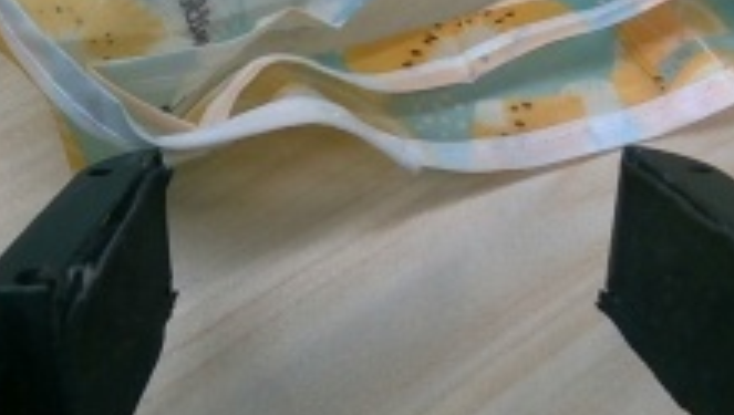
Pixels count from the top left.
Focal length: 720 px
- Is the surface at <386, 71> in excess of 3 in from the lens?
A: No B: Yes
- B
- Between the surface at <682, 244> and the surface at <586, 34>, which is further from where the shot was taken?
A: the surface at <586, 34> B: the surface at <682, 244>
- A
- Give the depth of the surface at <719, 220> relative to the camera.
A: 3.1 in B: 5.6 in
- A
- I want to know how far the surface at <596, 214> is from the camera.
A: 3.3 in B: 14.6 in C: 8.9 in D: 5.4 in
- D
